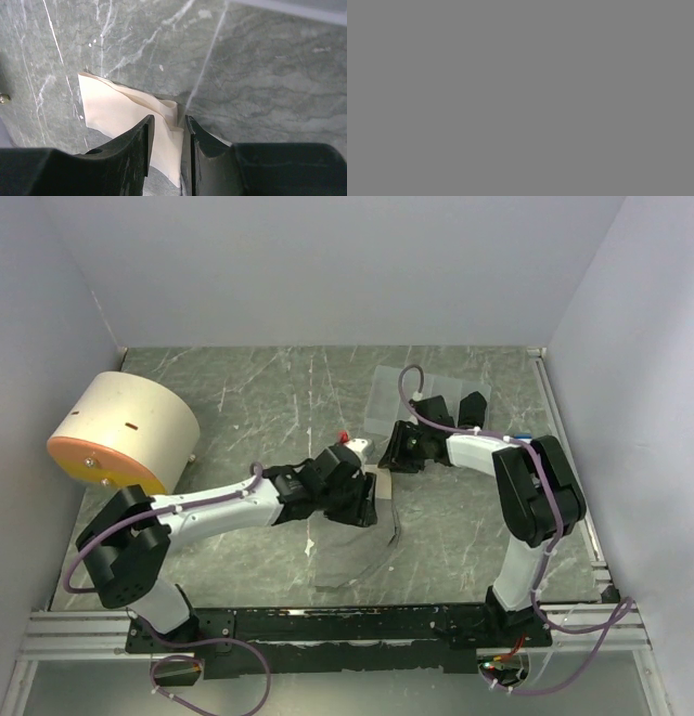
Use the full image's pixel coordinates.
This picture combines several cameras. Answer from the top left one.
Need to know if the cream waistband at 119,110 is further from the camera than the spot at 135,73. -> yes
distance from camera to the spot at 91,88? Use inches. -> 8.5 inches
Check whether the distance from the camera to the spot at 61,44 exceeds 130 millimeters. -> yes
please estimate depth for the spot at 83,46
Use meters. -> 0.194 meters
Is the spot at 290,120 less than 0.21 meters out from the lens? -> yes
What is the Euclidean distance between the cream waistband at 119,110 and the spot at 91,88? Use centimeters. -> 4.9 centimeters
